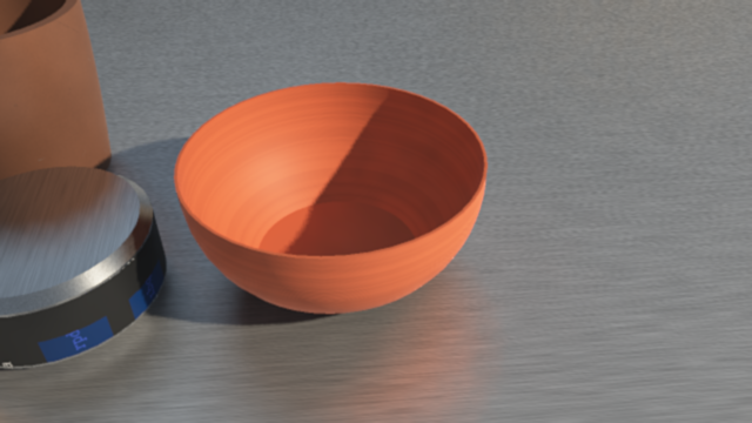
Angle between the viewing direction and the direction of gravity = 52°
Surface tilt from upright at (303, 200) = 50°
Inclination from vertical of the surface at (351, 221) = 90°
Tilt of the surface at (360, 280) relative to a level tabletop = 84°
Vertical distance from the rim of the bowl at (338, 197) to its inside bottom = 4.9 centimeters
